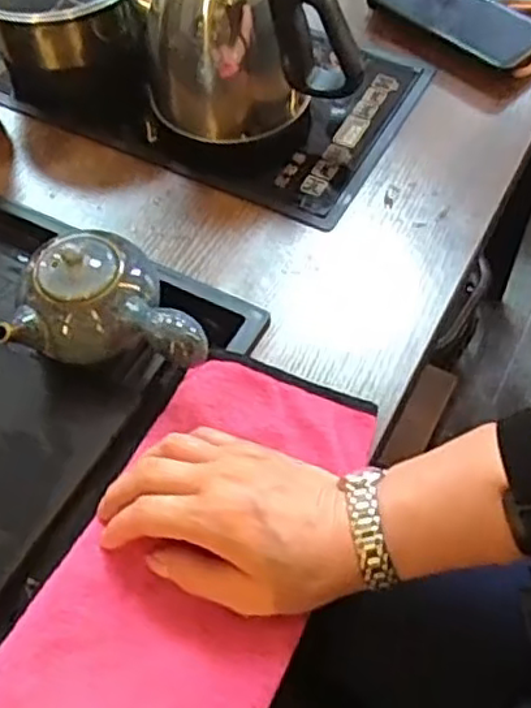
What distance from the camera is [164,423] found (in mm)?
495

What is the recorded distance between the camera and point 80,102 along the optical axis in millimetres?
712

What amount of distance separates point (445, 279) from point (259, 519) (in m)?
0.247

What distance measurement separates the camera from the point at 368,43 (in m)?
0.699

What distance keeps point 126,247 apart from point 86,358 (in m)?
0.079

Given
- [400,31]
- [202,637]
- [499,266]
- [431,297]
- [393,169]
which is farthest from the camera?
[499,266]

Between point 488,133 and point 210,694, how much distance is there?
47.2 cm

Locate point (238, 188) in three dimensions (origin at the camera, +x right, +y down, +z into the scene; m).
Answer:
(-0.021, -0.133, 0.612)

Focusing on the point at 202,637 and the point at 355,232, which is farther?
the point at 355,232

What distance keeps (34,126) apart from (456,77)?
37.0cm

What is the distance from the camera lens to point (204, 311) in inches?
22.02

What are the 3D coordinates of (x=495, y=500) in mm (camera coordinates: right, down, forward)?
(113, 71, 388)

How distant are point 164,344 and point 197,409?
52 mm

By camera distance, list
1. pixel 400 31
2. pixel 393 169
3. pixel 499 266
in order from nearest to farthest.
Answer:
pixel 393 169 → pixel 400 31 → pixel 499 266

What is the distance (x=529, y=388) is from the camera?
1093 mm

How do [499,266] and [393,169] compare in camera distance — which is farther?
[499,266]

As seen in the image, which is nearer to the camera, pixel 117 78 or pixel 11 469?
pixel 11 469

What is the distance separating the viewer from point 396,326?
0.556 metres

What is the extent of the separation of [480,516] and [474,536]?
1.2 cm

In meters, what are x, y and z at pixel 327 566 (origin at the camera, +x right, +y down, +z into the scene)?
(0.032, 0.109, 0.415)

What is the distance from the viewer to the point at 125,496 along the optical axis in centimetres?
43.4

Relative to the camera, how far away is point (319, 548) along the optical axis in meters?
0.413

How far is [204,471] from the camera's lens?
42.9cm
